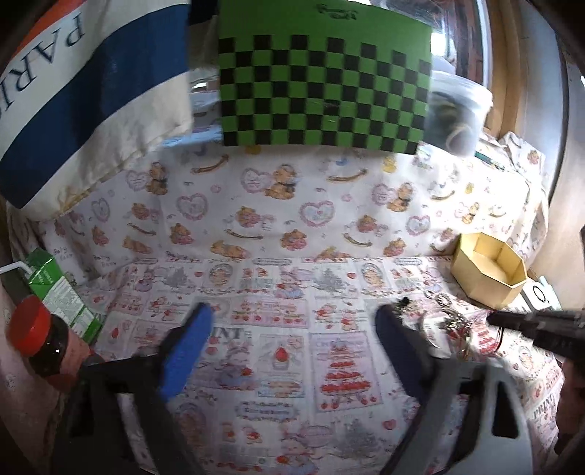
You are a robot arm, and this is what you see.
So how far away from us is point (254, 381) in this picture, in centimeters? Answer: Maybe 14.8 centimeters.
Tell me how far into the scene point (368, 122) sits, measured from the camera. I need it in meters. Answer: About 0.156 meters.
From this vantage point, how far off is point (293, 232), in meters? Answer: Estimated at 0.248 meters.
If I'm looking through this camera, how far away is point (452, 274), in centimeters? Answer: The depth is 24.7 centimeters.
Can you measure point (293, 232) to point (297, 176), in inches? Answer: Looks like 2.6 inches.
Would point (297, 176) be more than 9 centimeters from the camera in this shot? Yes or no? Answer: yes
